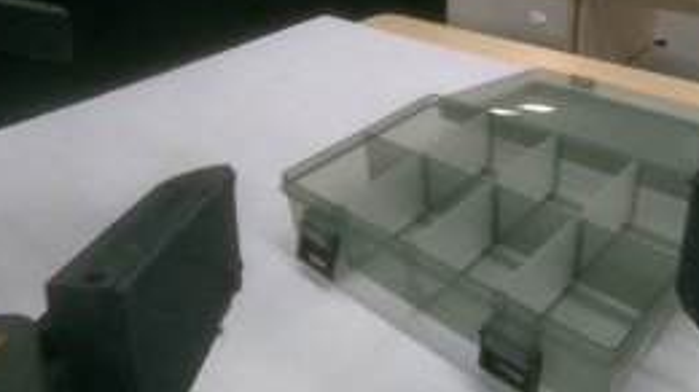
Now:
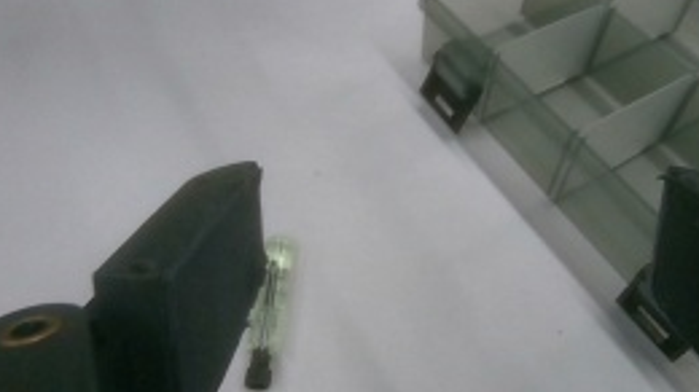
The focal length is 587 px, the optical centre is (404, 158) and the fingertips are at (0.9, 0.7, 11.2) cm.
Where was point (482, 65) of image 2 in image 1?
[334, 219]
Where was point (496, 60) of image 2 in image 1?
[342, 211]
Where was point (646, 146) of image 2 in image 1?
[484, 249]
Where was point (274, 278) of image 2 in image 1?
out of view
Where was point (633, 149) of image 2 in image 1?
[473, 253]
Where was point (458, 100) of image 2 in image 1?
[325, 252]
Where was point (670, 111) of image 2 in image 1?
[488, 216]
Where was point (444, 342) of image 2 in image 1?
out of view
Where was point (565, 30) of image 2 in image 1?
[395, 180]
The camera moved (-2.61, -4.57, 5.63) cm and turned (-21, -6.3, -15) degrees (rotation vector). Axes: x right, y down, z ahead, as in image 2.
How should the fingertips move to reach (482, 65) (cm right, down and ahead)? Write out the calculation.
In image 1: (334, 219)
Lens distortion: small
Corrected for the turn = (334, 219) rotated by (21, 6.3, 15) degrees = (413, -10)
Disparity in y = -10 - 65 = -75 px
Pixels from centre = -10 - 158 = -168 px
Depth = (focal length * move down - pixels from centre * move ahead) / disparity = (587 * (-4.57) - (-168) * 5.63) / (-75) = (-2682.59 - (-945.84)) / (-75) = -1736.75 / (-75) = 23.2 cm
Right of the camera = (x - centre x) * depth / focal length = (482 - 404) * 23.2 / 587 = 3.1 cm
Down from the camera = (y - centre y) * depth / focal length = (65 - 158) * 23.2 / 587 = -3.7 cm
Offset = (right, down, depth) - fingertips = (3.1, -3.7, 23.2) - (0.9, 0.7, 11.2) = (2.2, -4.4, 12.0) cm
Is that point where the fingertips would close? no
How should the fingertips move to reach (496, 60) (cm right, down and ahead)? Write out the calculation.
In image 1: (342, 211)
Lens distortion: small
Corrected for the turn = (342, 211) rotated by (21, 6.3, 15) degrees = (423, -16)
Disparity in y = -16 - 60 = -76 px
Pixels from centre = -16 - 158 = -174 px
Depth = (focal length * move down - pixels from centre * move ahead) / disparity = (587 * (-4.57) - (-174) * 5.63) / (-76) = (-2682.59 - (-979.62)) / (-76) = -1702.97 / (-76) = 22.4 cm
Right of the camera = (x - centre x) * depth / focal length = (496 - 404) * 22.4 / 587 = 3.5 cm
Down from the camera = (y - centre y) * depth / focal length = (60 - 158) * 22.4 / 587 = -3.7 cm
Offset = (right, down, depth) - fingertips = (3.5, -3.7, 22.4) - (0.9, 0.7, 11.2) = (2.6, -4.4, 11.2) cm
Is that point where the fingertips would close? no
